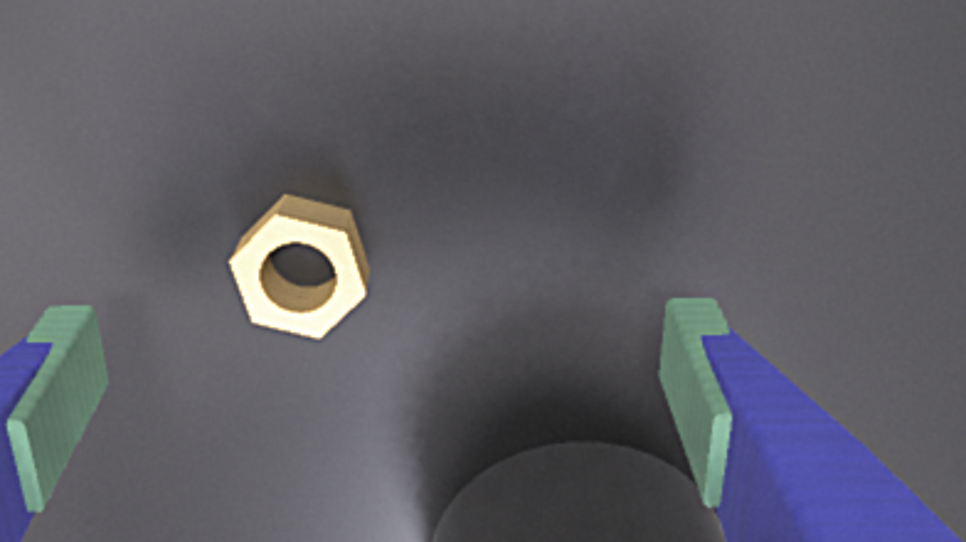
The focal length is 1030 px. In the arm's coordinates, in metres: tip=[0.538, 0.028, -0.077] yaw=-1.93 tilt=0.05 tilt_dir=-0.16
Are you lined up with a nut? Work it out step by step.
Nut: at (287, 296)
Going straight down, the gripper lands at: (388, 284)
Error right in the picture ≈ -0.017 m
Error up in the picture ≈ 0.000 m
Picture right, in the arm's axes = (cos(yaw), sin(yaw)) = (cos(-1.93), sin(-1.93)) = (-0.352, -0.936)
Picture up, in the arm's axes = (-sin(yaw), cos(yaw)) = (0.936, -0.352)
Move = error right × picture right + error up × picture up = -0.017 × (-0.352, -0.936) + 0.000 × (0.936, -0.352) = (0.006, 0.016) m
Target = tip + move = (0.538, 0.028) + (0.006, 0.016) = (0.544, 0.044) m
Length of the move = √(0.006² + 0.016²) = 0.017 m
Lined up (within 0.02 m)? 0.017 < 0.02, so yes
